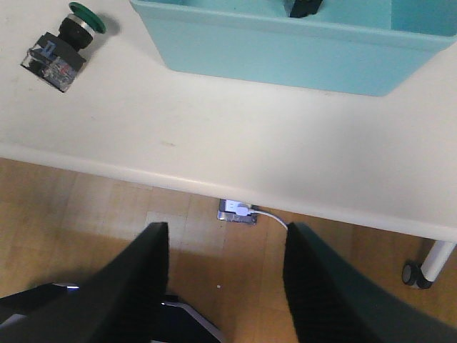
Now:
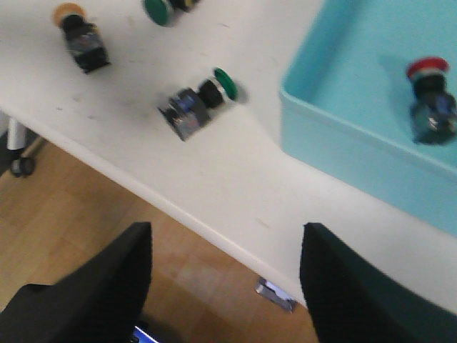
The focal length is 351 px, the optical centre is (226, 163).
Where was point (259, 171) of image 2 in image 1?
[153, 96]
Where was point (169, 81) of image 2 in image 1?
[26, 34]
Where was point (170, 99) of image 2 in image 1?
[29, 51]
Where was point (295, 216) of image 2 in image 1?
[197, 126]
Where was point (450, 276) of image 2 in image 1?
[346, 128]
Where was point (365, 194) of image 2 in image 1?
[257, 83]
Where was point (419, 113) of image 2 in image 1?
out of view
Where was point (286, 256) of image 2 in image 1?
[203, 164]
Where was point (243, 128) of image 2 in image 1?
[122, 59]
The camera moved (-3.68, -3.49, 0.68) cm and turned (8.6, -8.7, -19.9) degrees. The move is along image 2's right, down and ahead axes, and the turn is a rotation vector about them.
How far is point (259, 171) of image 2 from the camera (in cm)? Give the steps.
In image 1: (153, 96)
Lens distortion: small
Corrected for the turn = (153, 96) rotated by (-8.6, 8.7, 19.9) degrees = (224, 138)
Parallax in x = 224 - 259 = -35 px
Pixels from centre = 224 - 226 = -2 px
Depth = (focal length * move right - pixels from centre * move ahead) / parallax = (351 * (-3.68) - (-2) * 0.68) / (-35) = (-1291.68 - (-1.36)) / (-35) = -1290.32 / (-35) = 36.9 cm
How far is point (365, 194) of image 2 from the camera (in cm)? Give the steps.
In image 1: (257, 83)
Lens distortion: small
Corrected for the turn = (257, 83) rotated by (-8.6, 8.7, 19.9) degrees = (327, 159)
Parallax in x = 327 - 365 = -38 px
Pixels from centre = 327 - 226 = 101 px
Depth = (focal length * move right - pixels from centre * move ahead) / parallax = (351 * (-3.68) - 101 * 0.68) / (-38) = (-1291.68 - 68.68) / (-38) = -1360.36 / (-38) = 35.8 cm
